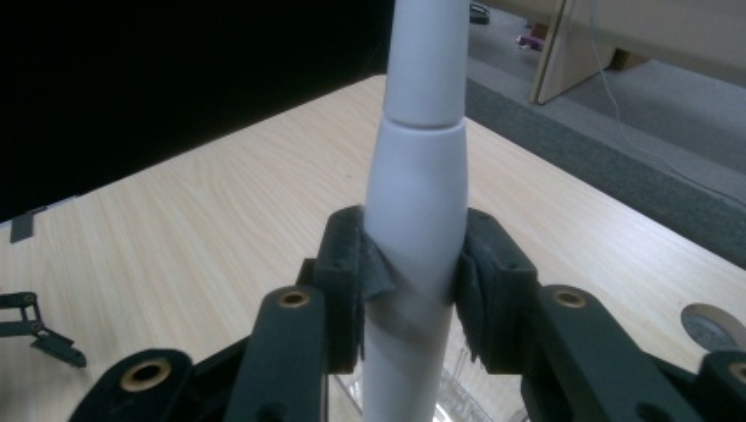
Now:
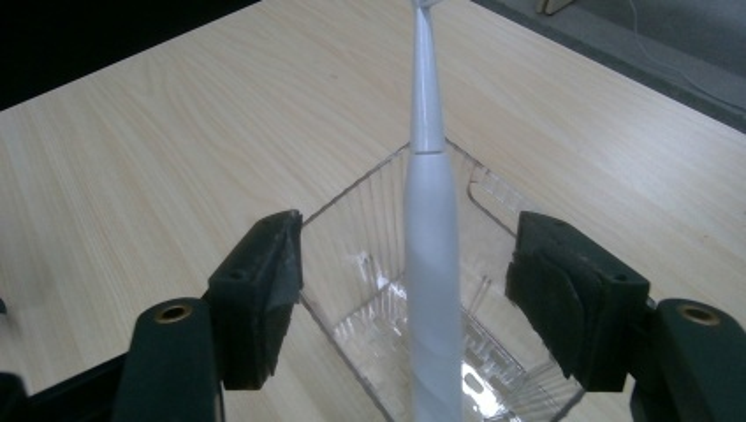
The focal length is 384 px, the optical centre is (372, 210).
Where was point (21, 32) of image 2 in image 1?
[100, 132]
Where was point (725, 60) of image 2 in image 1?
[702, 149]
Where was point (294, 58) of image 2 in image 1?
[317, 160]
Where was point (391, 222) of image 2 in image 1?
hidden
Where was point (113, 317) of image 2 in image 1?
hidden
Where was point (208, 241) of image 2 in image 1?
[244, 313]
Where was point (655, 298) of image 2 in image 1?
hidden
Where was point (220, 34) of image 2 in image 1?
[257, 136]
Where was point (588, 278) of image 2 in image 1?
on the gripper
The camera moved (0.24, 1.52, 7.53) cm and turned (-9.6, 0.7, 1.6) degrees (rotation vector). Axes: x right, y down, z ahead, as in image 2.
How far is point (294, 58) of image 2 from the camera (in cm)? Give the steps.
Match in image 1: (317, 160)
Lens distortion: small
With the camera's turn undone = (317, 160) rotated by (9.6, -0.7, -1.6) degrees = (308, 94)
Parallax in y = 94 - 58 = 36 px
Pixels from centre = 94 - 210 = -116 px
Depth = (focal length * move down - pixels from centre * move ahead) / parallax = (384 * 1.52 - (-116) * 7.53) / 36 = (583.68 - (-873.48)) / 36 = 1457.16 / 36 = 40.5 cm
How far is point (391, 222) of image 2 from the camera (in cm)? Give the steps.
Match in image 1: hidden, so can't triangulate
Depth: about 20.5 cm
